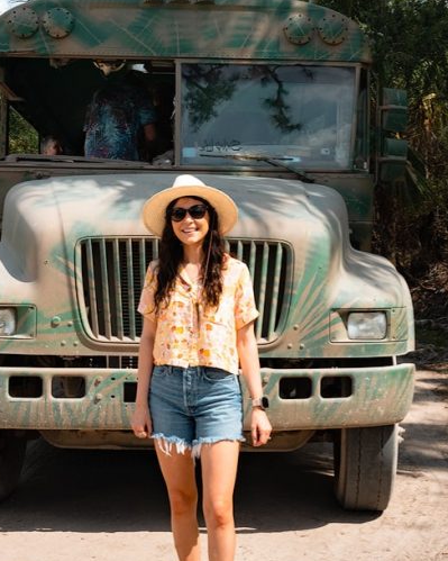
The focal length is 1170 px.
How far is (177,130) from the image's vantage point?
693 centimetres

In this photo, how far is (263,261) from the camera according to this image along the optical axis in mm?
5488

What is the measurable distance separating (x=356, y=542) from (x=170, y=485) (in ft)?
5.34

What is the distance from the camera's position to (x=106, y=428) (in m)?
5.41

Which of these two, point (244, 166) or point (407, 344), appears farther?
point (244, 166)

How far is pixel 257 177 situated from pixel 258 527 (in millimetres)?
1992

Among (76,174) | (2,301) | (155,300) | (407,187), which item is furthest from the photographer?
(407,187)

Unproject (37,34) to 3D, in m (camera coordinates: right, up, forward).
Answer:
(-1.13, 1.49, 7.01)

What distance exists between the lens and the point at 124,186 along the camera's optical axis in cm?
609

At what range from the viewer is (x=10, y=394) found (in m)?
5.46

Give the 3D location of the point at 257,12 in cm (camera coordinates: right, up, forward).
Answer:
(21, 164, 712)

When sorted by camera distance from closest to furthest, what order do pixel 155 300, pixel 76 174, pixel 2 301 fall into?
pixel 155 300 → pixel 2 301 → pixel 76 174

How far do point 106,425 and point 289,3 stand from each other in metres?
3.11

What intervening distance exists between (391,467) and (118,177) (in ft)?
6.94

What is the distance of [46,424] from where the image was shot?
5.41 m

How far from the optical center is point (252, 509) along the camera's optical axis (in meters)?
6.23

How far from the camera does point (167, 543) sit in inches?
220

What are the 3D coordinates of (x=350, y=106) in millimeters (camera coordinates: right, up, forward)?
(771, 1057, 7092)

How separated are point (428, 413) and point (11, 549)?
14.8ft

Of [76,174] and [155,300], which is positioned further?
[76,174]

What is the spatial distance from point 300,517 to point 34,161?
2594 mm

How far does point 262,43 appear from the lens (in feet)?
23.2
